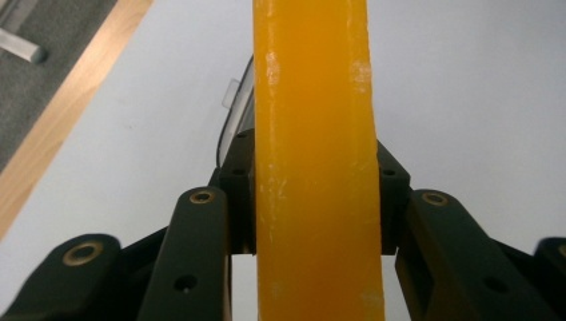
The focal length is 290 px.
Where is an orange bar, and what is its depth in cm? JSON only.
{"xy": [317, 178], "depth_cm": 7.5}
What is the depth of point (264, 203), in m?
0.076
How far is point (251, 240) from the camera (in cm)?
8.4
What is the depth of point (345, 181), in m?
0.076
